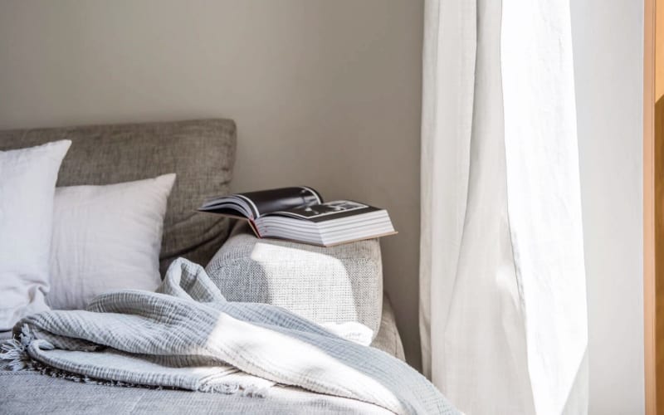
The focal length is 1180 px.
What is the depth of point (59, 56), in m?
3.214
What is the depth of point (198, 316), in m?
2.174
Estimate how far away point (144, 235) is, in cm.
274.2
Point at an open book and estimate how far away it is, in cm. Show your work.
Location: (303, 216)
Edge pixels: (203, 204), (393, 227)
Size in the image = sqrt((393 - 203)**2 + (227 - 204)**2) = 191 px
Physical size ~ 43.6 cm
Distance = focal length * physical size / size in the image = 1180 * 43.6 / 191 = 269.4 cm
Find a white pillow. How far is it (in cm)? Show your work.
Location: (106, 240)
Edge pixels: (48, 303), (171, 173)
Size in the image = sqrt((171 - 48)**2 + (303 - 173)**2) = 179 px
Physical size ~ 40.6 cm
Distance = focal length * physical size / size in the image = 1180 * 40.6 / 179 = 267.6 cm
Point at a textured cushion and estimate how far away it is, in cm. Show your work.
Location: (302, 277)
Edge pixels: (211, 261), (382, 290)
Size in the image = sqrt((382 - 211)**2 + (290 - 261)**2) = 173 px
Physical size ~ 36.7 cm
Distance = focal length * physical size / size in the image = 1180 * 36.7 / 173 = 250.3 cm
